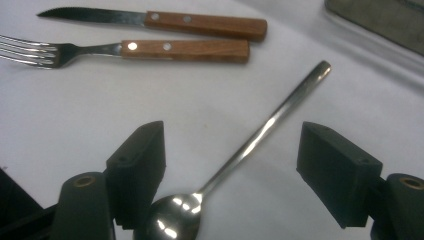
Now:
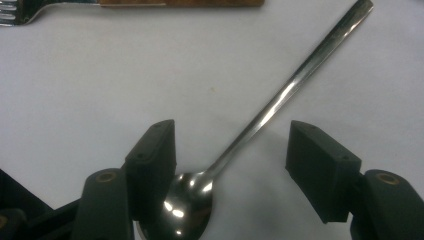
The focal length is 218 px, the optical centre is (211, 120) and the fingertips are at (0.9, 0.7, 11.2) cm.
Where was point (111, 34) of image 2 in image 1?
[127, 79]
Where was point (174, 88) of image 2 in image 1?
[174, 123]
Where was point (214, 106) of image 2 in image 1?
[206, 139]
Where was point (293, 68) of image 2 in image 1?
[271, 110]
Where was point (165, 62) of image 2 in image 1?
[168, 102]
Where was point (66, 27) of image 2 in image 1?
[92, 72]
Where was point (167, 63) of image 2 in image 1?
[170, 103]
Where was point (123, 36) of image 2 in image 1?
[136, 81]
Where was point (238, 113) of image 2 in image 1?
[225, 146]
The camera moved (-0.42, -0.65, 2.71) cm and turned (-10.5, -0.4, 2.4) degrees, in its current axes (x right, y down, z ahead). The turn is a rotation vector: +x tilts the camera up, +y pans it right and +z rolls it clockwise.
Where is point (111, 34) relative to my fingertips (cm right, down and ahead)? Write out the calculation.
Match in image 1: (127, 79)
Lens distortion: small
Corrected for the turn = (127, 79) rotated by (10.5, 0.4, -2.4) degrees = (122, 40)
Shift in x = 122 − 111 = 11 px
Pixels from centre = 122 − 211 = -89 px
Depth = (focal length × move right − pixels from centre × move ahead) ÷ shift = (218 × (-0.42) − (-89) × 2.71) ÷ 11 = (-91.56 − (-241.19)) ÷ 11 = 149.63 ÷ 11 = 13.6 cm
Right of the camera = (x − centre x) × depth ÷ focal length = (111 − 211) × 13.6 ÷ 218 = -6.2 cm
Down from the camera = (y − centre y) × depth ÷ focal length = (34 − 120) × 13.6 ÷ 218 = -5.4 cm
From the fingertips = (right, down, depth) − fingertips = (-6.2, -5.4, 13.6) − (0.9, 0.7, 11.2) = (-7.1, -6.1, 2.4) cm
Would closing now pinch that exact spot? no
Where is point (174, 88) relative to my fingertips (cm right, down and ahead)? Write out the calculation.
Match in image 1: (174, 123)
Lens distortion: small
Corrected for the turn = (174, 123) rotated by (10.5, 0.4, -2.4) degrees = (174, 84)
Shift in y = 84 − 88 = -4 px, too small to triangulate
Depth ≈ 12.8 cm
Right of the camera = (x − centre x) × depth ÷ focal length = (174 − 211) × 12.8 ÷ 218 = -2.2 cm
Down from the camera = (y − centre y) × depth ÷ focal length = (88 − 120) × 12.8 ÷ 218 = -1.9 cm
From the fingertips = (right, down, depth) − fingertips = (-2.2, -1.9, 12.8) − (0.9, 0.7, 11.2) = (-3.1, -2.6, 1.6) cm
Would closing now pinch that exact spot? no
